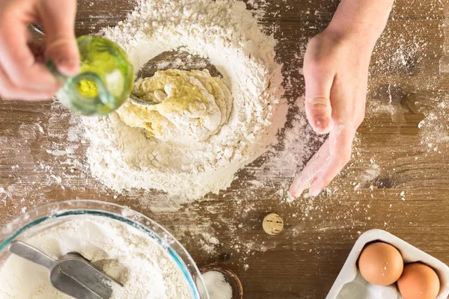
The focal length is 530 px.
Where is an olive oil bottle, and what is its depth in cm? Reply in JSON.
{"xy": [96, 78], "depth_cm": 44.0}
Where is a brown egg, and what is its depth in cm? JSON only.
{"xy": [380, 264], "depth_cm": 54.1}
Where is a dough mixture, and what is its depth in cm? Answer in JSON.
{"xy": [179, 105], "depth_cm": 56.5}
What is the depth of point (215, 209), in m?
0.587
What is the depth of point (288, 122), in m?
0.584
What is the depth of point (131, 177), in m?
0.574
